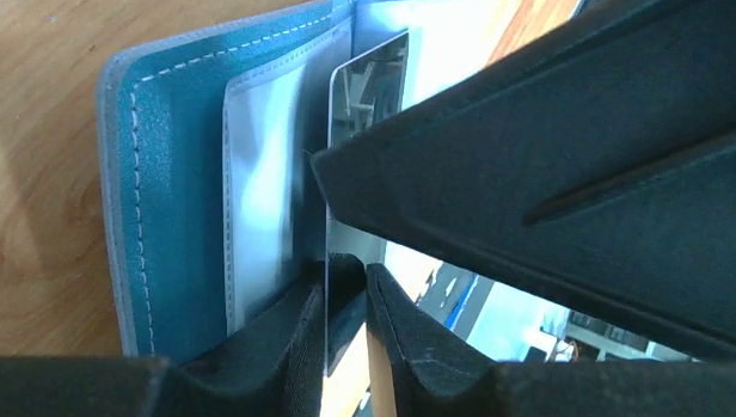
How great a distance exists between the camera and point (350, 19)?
119 mm

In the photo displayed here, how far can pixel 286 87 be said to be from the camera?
0.100m

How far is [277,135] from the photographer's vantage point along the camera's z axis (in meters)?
0.101

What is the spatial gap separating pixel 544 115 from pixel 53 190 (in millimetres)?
75

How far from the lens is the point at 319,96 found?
0.112 m

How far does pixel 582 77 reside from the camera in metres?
0.076

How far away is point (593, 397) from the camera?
0.109 ft

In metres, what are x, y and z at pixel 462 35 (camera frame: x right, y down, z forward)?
(0.033, -0.061, 0.182)

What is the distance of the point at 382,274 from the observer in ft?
0.425

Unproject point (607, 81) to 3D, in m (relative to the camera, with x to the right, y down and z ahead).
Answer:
(0.034, -0.018, 0.075)

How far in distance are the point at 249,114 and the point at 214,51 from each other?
0.013 meters

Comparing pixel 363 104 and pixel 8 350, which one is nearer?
pixel 8 350

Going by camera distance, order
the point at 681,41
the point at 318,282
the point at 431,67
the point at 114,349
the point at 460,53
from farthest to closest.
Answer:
1. the point at 460,53
2. the point at 431,67
3. the point at 318,282
4. the point at 114,349
5. the point at 681,41

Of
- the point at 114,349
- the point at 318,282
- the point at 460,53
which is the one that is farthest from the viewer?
the point at 460,53

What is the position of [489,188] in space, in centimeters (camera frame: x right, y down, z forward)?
(1.8, -0.3, 8.0)

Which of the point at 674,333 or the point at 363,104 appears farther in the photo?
the point at 363,104

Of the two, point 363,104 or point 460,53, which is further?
point 460,53

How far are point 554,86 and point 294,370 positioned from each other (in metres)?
0.058

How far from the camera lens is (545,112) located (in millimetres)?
77

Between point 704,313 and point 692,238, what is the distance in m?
0.011

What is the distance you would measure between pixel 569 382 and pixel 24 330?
0.268ft

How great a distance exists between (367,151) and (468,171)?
1.6 cm

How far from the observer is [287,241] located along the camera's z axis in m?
0.115
